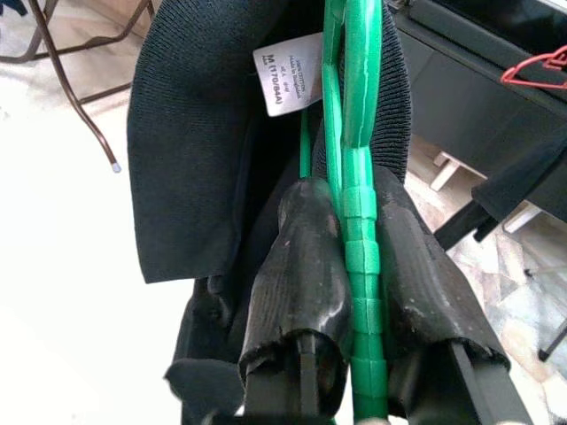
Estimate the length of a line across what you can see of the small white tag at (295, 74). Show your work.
Actual size ≈ 2.2 cm
Edges: (286, 40), (304, 107)
Size in the image = √((304 − 286)² + (107 − 40)²) = 69 px
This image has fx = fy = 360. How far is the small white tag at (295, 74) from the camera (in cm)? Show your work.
Depth = focal length × actual size ÷ size in the image = 360 × 2.2 ÷ 69 = 11.5 cm
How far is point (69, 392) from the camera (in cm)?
66.5
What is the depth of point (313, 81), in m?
0.123
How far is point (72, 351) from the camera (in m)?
0.711
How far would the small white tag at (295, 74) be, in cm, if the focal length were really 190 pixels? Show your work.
Depth = focal length × actual size ÷ size in the image = 190 × 2.2 ÷ 69 = 6.1 cm
